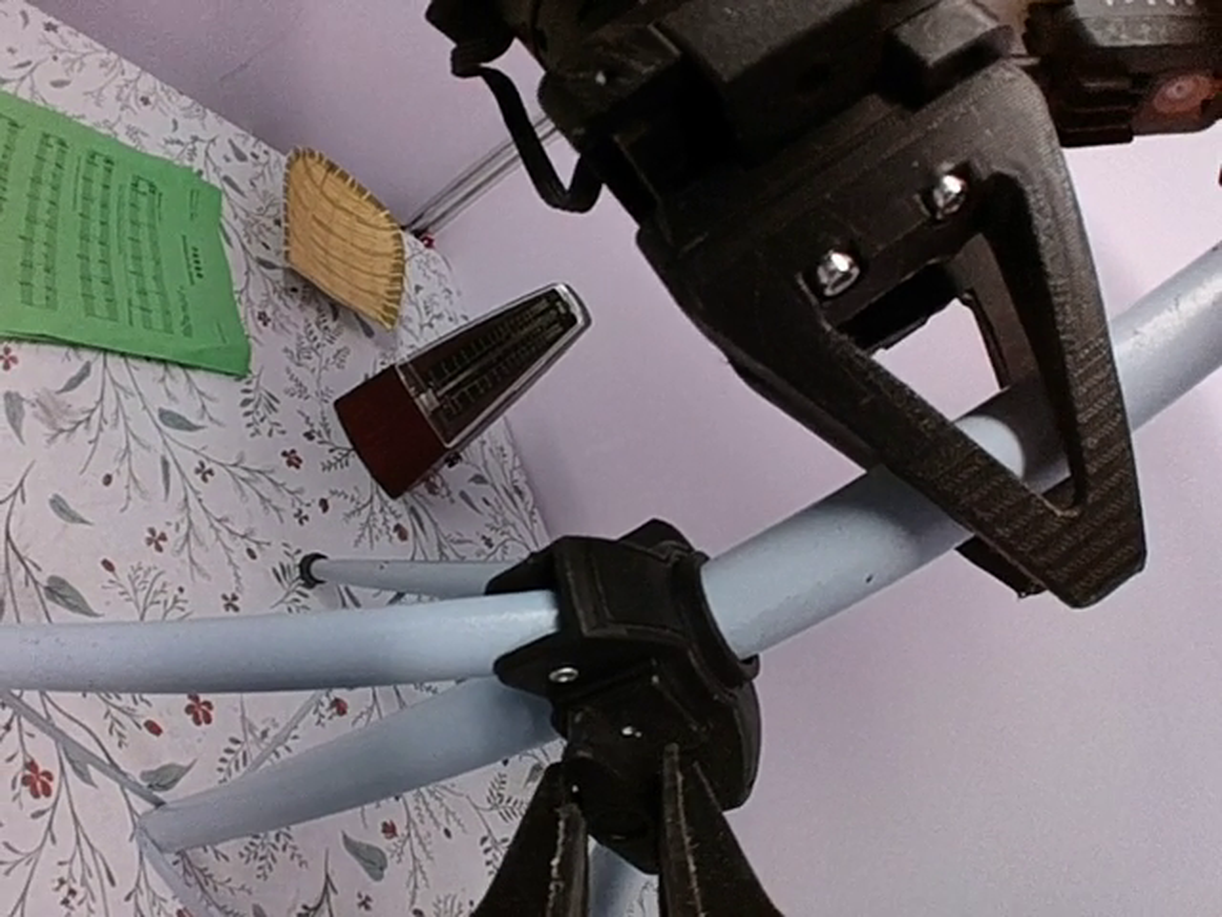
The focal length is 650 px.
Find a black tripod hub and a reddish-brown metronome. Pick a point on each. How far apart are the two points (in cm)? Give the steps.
Black tripod hub: pixel (640, 660), depth ≈ 9.2 cm
Reddish-brown metronome: pixel (449, 392), depth ≈ 47.8 cm
Gap across the image ≈ 14.9 cm
Depth gap = 47.8 - 9.2 = 38.6 cm
Distance = √(gap across the image² + depth gap²) = √(14.9² + 38.6²) = 41.4 cm
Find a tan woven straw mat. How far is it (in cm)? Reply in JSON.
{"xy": [344, 239], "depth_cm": 60.9}
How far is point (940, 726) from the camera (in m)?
0.497
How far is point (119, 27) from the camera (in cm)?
41.4
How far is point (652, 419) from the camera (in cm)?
67.2
